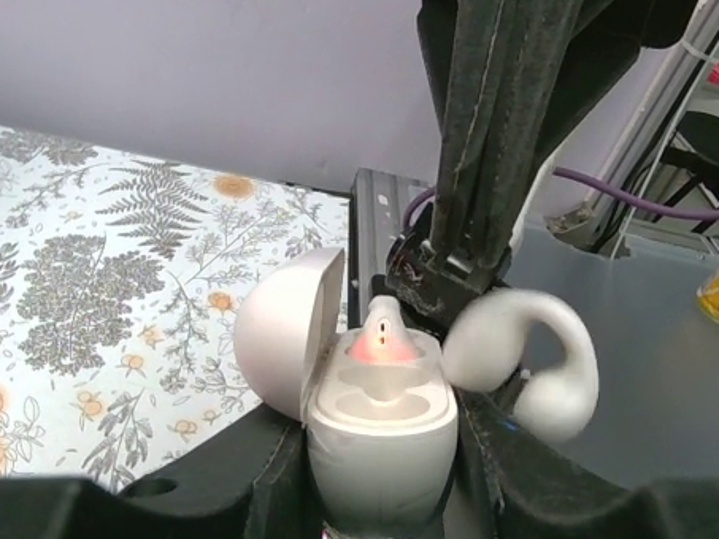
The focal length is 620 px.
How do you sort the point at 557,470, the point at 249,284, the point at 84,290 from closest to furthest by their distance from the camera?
1. the point at 557,470
2. the point at 84,290
3. the point at 249,284

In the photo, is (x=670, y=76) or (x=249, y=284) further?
(x=670, y=76)

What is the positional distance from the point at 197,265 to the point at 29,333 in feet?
0.48

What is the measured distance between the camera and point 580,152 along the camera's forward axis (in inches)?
28.50

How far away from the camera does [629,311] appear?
2.196 ft

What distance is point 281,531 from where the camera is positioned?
0.255 ft

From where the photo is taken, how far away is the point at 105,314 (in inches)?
19.08

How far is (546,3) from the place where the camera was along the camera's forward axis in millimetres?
90

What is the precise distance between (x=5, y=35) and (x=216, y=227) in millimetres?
282

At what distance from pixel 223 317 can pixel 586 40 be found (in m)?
0.42

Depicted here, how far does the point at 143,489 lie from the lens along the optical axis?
73 millimetres

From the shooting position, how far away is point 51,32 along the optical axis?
2.055ft

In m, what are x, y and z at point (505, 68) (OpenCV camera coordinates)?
(0.022, -0.030, 0.093)

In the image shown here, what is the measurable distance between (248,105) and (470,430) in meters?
0.63

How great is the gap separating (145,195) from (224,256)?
0.357 feet

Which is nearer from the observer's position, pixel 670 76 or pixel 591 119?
pixel 670 76

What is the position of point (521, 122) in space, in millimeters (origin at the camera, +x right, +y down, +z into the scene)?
(24, -22, 92)

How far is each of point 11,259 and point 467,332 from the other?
49.1cm

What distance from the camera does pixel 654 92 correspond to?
66.2 centimetres

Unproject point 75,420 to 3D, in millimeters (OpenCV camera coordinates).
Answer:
(-186, 99, 411)

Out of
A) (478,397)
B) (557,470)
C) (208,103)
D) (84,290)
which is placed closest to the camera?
(557,470)

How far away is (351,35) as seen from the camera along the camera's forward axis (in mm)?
633

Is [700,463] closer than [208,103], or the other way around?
[700,463]
